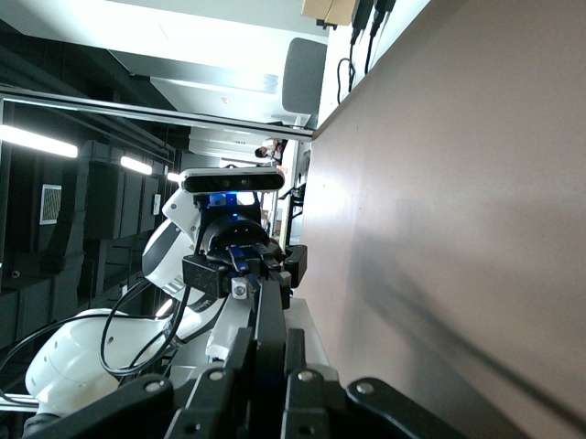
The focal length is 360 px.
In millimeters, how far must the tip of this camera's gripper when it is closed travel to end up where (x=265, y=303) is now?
24

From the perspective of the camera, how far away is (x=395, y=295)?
0.42 metres

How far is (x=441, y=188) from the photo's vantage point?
33.6 cm

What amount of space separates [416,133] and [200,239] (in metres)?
0.27

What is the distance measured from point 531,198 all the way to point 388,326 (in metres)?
0.25

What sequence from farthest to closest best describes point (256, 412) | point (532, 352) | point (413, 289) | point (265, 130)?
point (265, 130), point (413, 289), point (532, 352), point (256, 412)

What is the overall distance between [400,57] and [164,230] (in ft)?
1.28

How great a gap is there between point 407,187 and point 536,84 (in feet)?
0.64

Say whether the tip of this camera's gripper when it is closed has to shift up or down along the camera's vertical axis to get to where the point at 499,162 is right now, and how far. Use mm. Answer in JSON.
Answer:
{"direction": "up", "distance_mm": 103}

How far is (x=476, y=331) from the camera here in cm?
26.0

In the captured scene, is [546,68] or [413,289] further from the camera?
[413,289]

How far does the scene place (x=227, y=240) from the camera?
0.967 feet

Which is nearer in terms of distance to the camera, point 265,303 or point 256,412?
point 256,412

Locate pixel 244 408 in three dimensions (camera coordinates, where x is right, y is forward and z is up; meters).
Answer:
(-0.019, 0.131, -0.070)

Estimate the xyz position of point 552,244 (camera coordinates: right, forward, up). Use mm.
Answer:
(148, 202, -14)

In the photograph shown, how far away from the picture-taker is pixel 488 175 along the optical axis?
0.27 meters

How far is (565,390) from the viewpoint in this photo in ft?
0.60

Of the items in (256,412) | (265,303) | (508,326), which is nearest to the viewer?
(256,412)

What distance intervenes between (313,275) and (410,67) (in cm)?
64.2

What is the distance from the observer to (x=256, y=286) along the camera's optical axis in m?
0.23

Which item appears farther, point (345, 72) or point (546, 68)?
point (345, 72)

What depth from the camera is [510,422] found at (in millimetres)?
217

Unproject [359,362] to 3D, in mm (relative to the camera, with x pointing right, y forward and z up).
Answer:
(93, 514, -207)

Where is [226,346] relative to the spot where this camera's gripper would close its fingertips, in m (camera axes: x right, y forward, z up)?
(-0.030, 0.046, -0.015)

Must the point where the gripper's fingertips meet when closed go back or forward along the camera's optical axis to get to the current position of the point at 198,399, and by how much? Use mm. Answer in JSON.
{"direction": "back", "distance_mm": 59}

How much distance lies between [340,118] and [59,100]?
103.0cm

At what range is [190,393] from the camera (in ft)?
0.37
